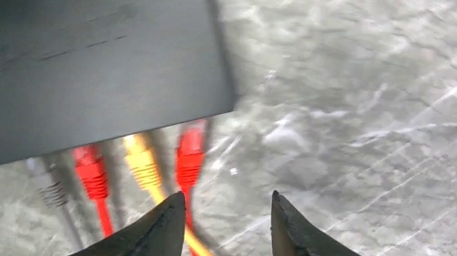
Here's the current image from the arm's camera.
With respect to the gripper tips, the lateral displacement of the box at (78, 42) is 7 centimeters left.
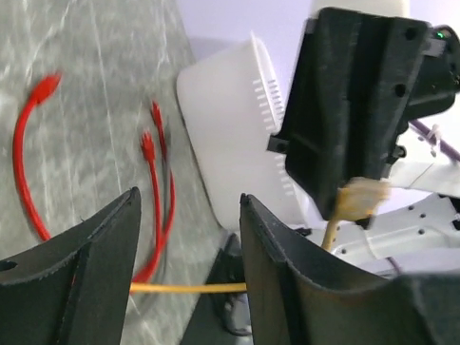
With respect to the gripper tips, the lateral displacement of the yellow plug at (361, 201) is 7 centimeters right.
